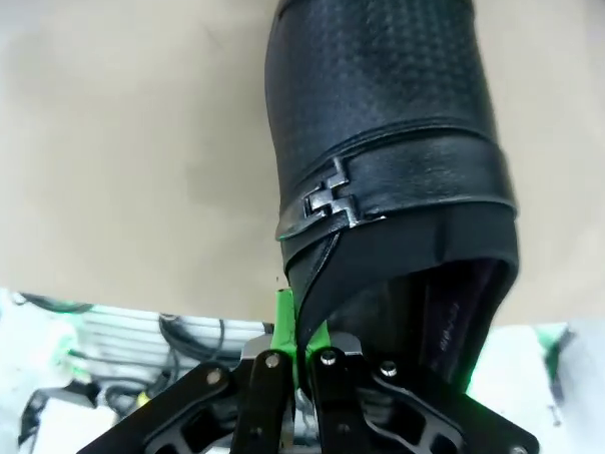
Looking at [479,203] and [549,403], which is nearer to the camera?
[479,203]

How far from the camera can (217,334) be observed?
0.520m

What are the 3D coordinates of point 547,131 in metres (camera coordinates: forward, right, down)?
(0.194, 0.160, -0.063)

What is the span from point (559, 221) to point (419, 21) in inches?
8.38

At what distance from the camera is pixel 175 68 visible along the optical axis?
18.5 centimetres

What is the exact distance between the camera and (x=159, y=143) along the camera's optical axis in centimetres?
21.0

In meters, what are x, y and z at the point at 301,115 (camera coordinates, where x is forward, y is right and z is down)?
(0.114, 0.000, -0.036)

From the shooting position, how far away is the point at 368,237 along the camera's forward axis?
0.096 metres

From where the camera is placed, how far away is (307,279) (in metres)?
0.107

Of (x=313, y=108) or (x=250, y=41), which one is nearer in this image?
(x=313, y=108)

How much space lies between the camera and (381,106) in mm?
100

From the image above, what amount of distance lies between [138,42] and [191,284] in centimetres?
18.0

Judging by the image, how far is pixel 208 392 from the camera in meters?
0.091

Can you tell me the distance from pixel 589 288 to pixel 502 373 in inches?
9.35

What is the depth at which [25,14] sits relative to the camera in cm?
15.6

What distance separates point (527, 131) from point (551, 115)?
0.022 m

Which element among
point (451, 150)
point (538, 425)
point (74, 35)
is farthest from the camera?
point (538, 425)

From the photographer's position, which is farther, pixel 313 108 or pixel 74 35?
pixel 74 35

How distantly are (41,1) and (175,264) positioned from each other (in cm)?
21.5

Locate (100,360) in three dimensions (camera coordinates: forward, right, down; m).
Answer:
(0.574, -0.377, 0.248)

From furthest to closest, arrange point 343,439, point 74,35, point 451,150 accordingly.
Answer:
1. point 74,35
2. point 451,150
3. point 343,439

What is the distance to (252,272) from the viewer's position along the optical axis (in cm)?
26.3

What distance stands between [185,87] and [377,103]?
13.4 centimetres
